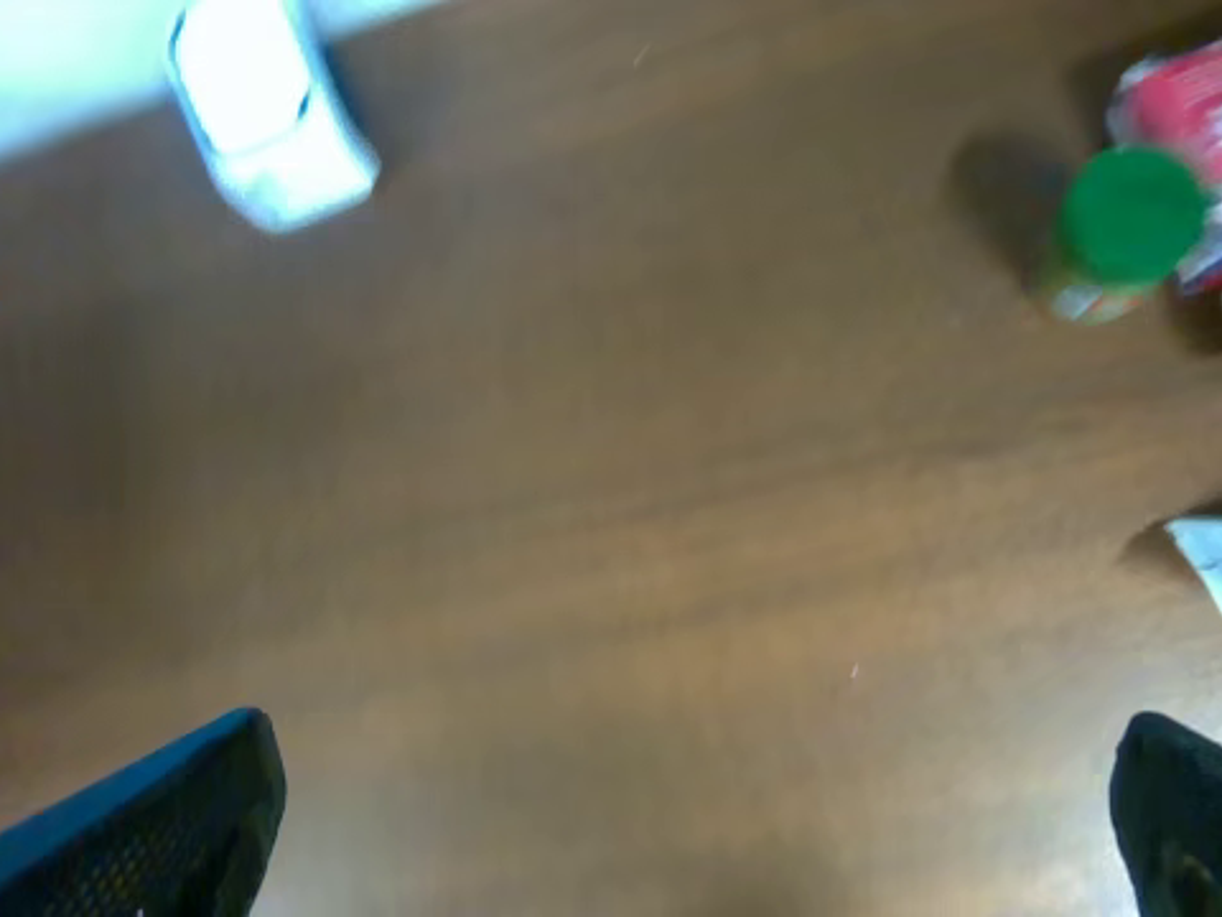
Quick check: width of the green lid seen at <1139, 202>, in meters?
0.067
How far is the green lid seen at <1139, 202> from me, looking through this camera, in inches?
16.0
